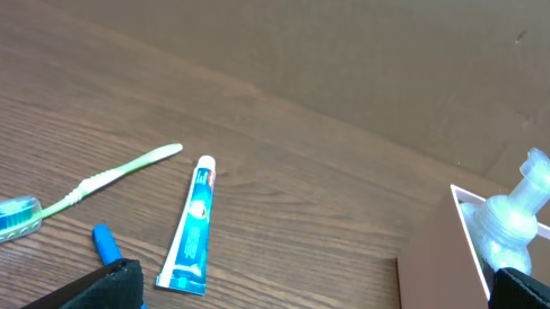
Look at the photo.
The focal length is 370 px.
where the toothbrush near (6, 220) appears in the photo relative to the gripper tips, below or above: above
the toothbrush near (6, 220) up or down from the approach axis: down
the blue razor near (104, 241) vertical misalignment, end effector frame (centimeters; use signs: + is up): -10
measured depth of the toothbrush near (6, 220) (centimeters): 23
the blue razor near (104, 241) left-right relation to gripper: left
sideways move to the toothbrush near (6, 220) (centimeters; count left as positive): 20
